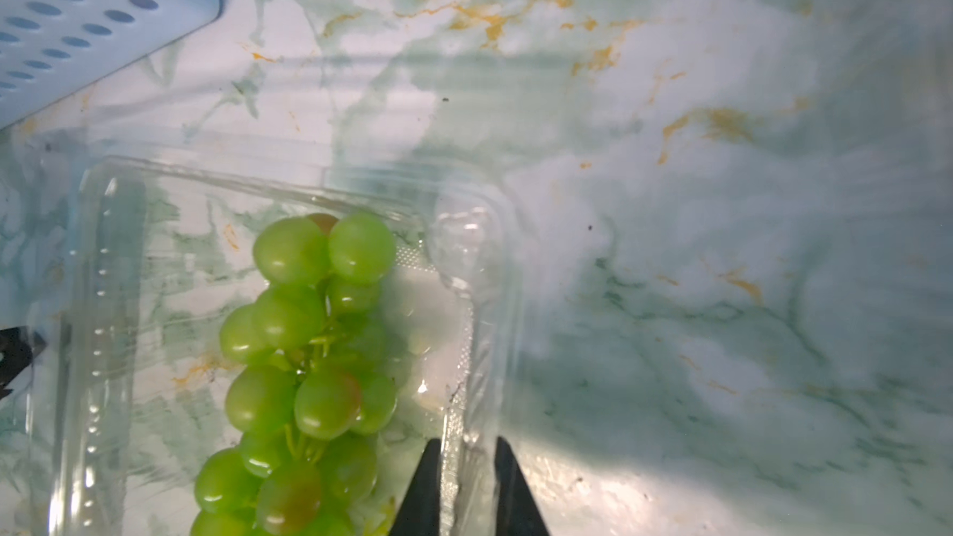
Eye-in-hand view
### Question for the scene: gripper goes 54 mm ahead in its facing direction — is the container at (166,225) still beyond it? True or false?
true

### Question for the scene: gripper goes 200 mm ahead in its facing direction — is the pale blue perforated basket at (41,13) still beyond it? True or false?
false

### How far apart sideways are the gripper tips and the pale blue perforated basket, and in what direction? Measure in millimetres. A rough figure will do.
164 to the left

### Find the gripper displacement, left-right and up-down in the camera view, that aligns it with the container at (166,225). Measure in millimetres. A rough figure will do.
140 to the left / 23 up

